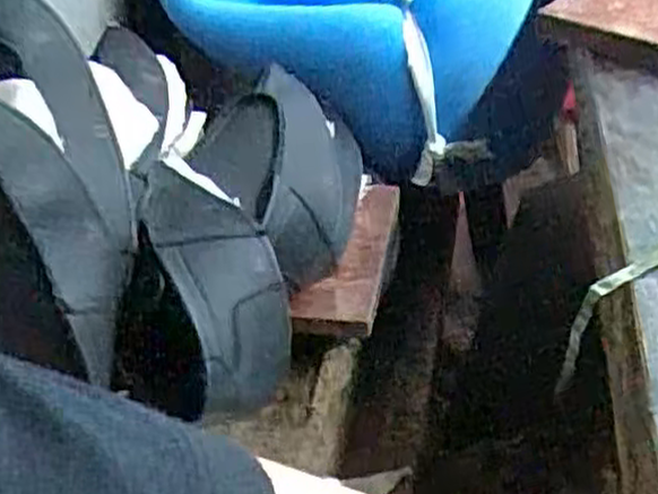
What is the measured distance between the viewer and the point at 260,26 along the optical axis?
0.873 metres

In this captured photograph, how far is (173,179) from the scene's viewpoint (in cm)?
73.9

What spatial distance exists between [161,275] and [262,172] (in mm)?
222

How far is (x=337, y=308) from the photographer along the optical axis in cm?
72.5

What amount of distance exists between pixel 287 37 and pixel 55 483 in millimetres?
712

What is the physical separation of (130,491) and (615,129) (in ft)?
1.571

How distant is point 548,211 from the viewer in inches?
37.97

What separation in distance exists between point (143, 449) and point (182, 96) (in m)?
0.639

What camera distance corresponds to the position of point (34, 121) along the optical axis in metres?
0.612

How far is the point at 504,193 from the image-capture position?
3.114 ft

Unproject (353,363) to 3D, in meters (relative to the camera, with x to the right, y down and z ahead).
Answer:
(0.023, 0.108, 0.813)

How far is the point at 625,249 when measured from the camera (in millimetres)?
483

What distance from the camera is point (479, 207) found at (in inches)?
38.13

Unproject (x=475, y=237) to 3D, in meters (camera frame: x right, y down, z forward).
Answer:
(0.169, -0.011, 1.006)

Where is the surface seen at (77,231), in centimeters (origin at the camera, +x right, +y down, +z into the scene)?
(-17.3, -1.1, 62.9)

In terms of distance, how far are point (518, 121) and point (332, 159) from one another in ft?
0.641

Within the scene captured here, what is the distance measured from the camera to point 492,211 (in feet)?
3.202

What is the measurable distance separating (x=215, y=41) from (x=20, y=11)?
280 millimetres
